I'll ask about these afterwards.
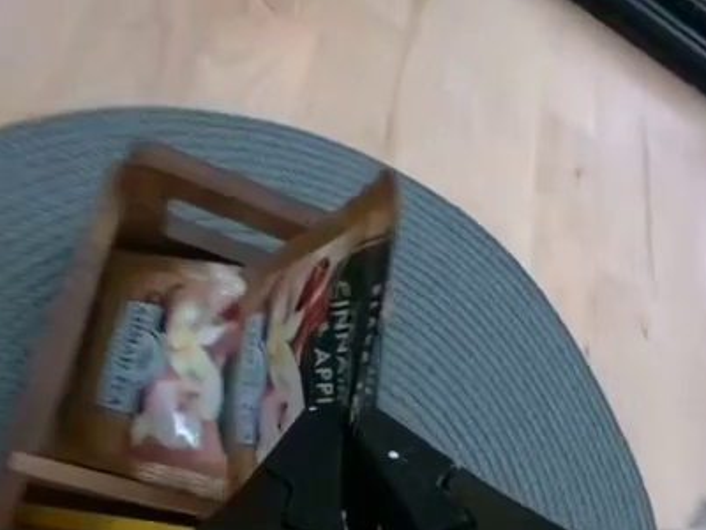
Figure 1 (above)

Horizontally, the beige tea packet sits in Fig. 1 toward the left.
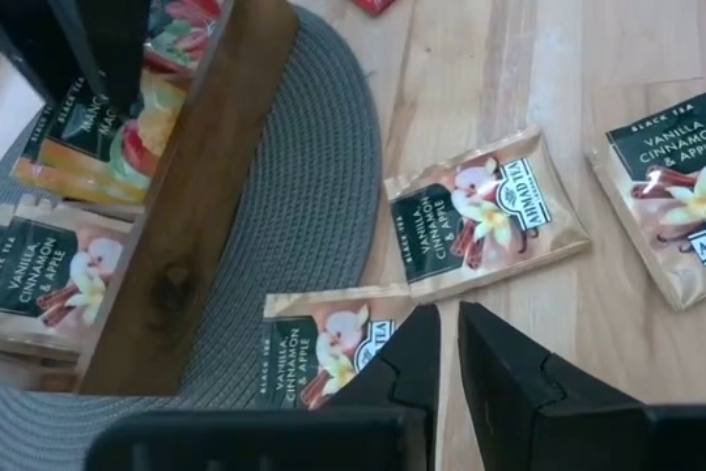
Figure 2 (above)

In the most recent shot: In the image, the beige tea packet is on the right.
